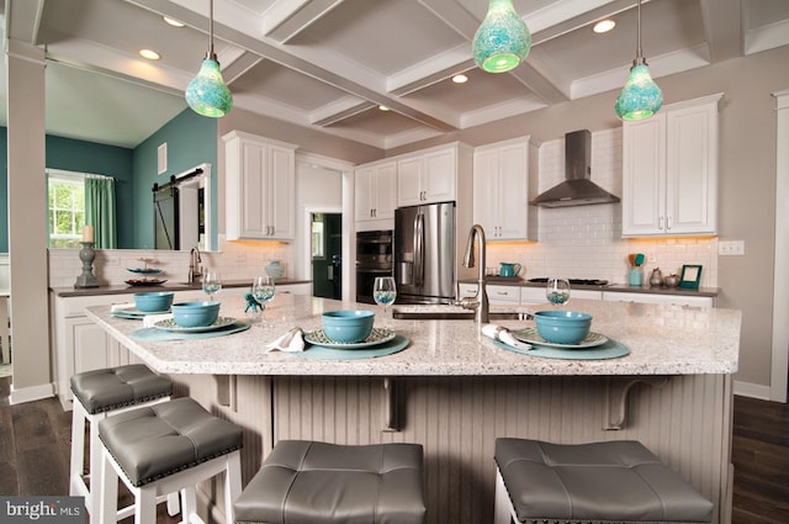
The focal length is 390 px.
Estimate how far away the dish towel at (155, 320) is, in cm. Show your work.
Edge pixels: (142, 319), (172, 317)
True size ≈ 11.0 cm
Size in pixels = sqrt((172 - 142)^2 + (319 - 317)^2) = 30 px
Depth = focal length * true size / size in pixels = 390 * 11.0 / 30 = 143.0 cm
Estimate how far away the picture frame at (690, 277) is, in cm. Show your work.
Edge pixels: (690, 264), (690, 289)
True size ≈ 20.9 cm
Size in pixels = 289 - 264 = 25 px
Depth = focal length * true size / size in pixels = 390 * 20.9 / 25 = 326.0 cm
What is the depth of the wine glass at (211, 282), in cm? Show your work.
Edge pixels: (211, 268), (211, 300)
True size ≈ 13.8 cm
Size in pixels = 300 - 268 = 32 px
Depth = focal length * true size / size in pixels = 390 * 13.8 / 32 = 168.2 cm
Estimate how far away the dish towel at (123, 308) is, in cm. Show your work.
Edge pixels: (110, 307), (135, 307)
True size ≈ 11.5 cm
Size in pixels = 135 - 110 = 25 px
Depth = focal length * true size / size in pixels = 390 * 11.5 / 25 = 179.4 cm
